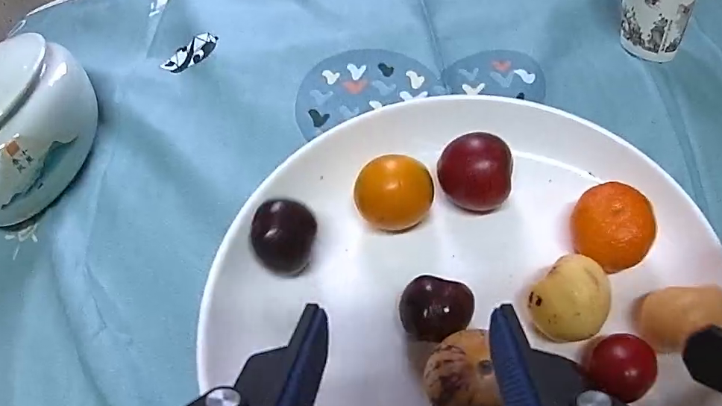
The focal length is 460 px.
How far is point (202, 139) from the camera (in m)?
0.265
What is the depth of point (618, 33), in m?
0.340
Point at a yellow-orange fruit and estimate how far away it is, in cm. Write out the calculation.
Pixel: (394, 192)
Edges: (353, 192), (433, 192)
Size in the image = 433 − 353 = 80 px
Real size ≈ 3.8 cm
Distance = focal length × real size ÷ size in the image = 460 × 3.8 ÷ 80 = 21.9 cm
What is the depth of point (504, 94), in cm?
29.4
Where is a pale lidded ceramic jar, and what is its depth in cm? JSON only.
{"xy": [16, 127], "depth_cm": 19.2}
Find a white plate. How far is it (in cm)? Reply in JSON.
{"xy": [228, 292], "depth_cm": 18.8}
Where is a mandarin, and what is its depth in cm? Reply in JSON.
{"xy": [614, 226], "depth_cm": 19.7}
